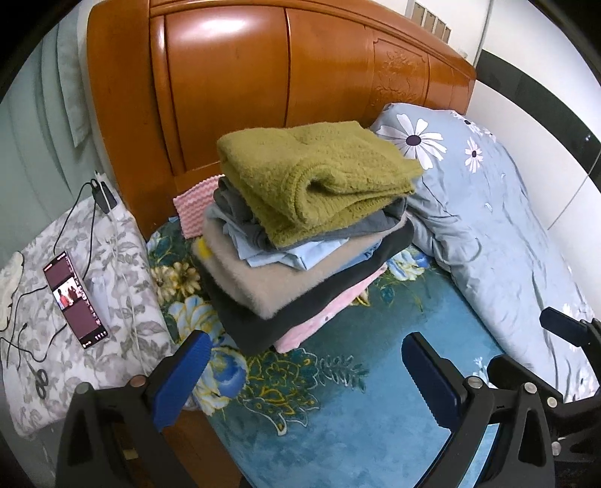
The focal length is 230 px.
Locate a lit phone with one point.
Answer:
(75, 300)

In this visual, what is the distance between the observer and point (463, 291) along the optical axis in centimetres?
48.9

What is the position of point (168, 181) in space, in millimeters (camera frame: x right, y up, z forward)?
(-313, 184, 445)

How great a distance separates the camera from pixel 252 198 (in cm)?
22.6

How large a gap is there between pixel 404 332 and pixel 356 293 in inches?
5.35

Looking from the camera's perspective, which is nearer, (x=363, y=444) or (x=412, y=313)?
(x=363, y=444)

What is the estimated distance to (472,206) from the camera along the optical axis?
672 mm

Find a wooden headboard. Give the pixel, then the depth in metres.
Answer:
(262, 82), 0.385 metres

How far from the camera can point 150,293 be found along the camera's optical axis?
0.334 m

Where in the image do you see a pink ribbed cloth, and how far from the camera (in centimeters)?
[193, 210], 51.5 centimeters

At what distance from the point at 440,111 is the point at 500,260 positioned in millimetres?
580

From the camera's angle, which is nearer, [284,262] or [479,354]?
[284,262]

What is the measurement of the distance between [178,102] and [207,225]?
274mm

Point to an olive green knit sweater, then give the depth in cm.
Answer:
(319,180), 18.6 cm

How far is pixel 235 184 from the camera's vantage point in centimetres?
24.8

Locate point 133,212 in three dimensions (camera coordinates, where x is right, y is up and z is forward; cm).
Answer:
(-40.8, 11.7, 43.6)

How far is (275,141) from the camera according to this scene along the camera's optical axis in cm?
26.8

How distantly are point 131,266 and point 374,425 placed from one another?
1.760 ft

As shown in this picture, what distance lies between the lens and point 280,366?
37.3 centimetres

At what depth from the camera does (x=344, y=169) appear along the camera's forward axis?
20.2cm

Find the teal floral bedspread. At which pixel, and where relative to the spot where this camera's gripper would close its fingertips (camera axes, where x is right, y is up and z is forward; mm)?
[357,420], offset (95, -244, 197)

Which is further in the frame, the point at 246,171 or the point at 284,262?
the point at 284,262
